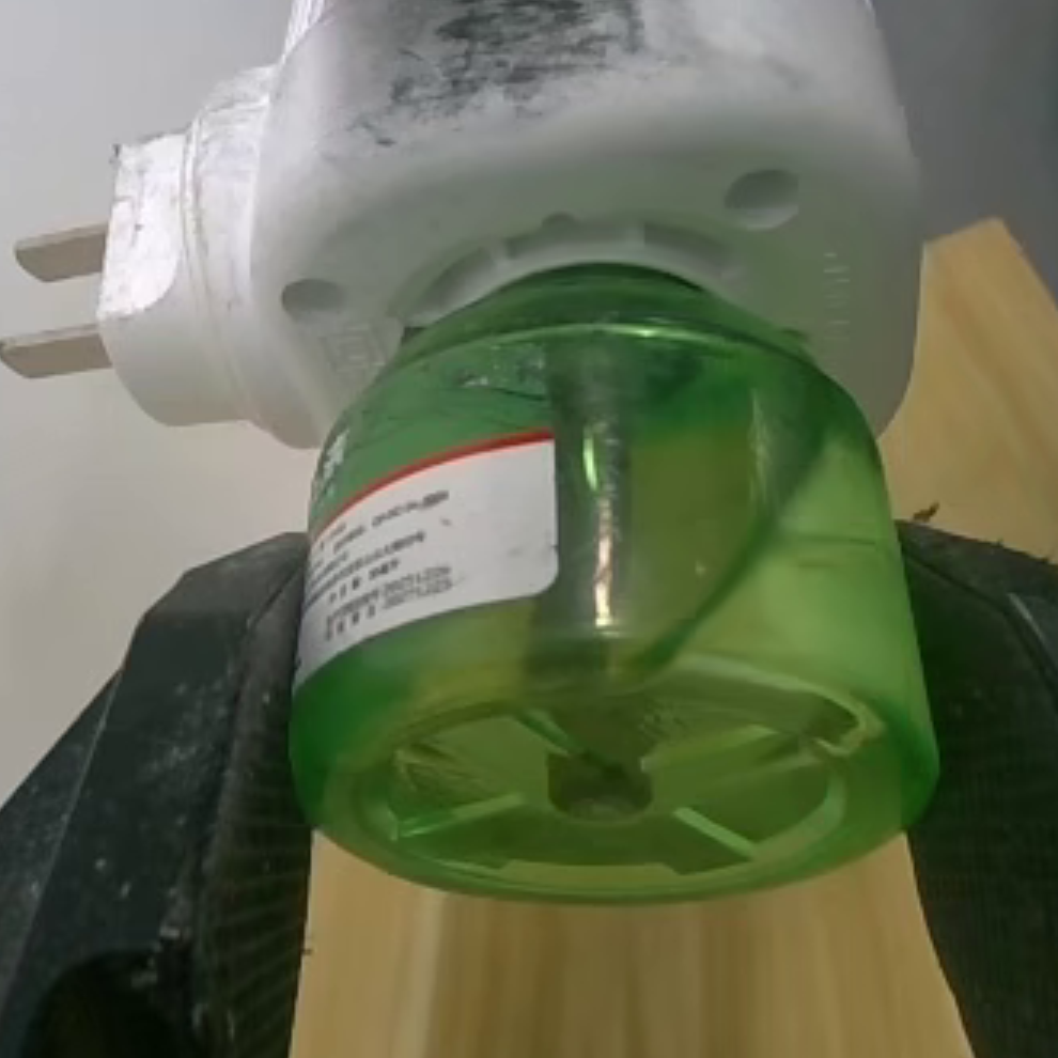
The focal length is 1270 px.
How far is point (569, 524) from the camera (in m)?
0.074
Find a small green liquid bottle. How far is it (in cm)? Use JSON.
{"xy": [607, 649], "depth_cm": 6.7}
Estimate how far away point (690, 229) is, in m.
0.090
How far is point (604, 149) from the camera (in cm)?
8.4
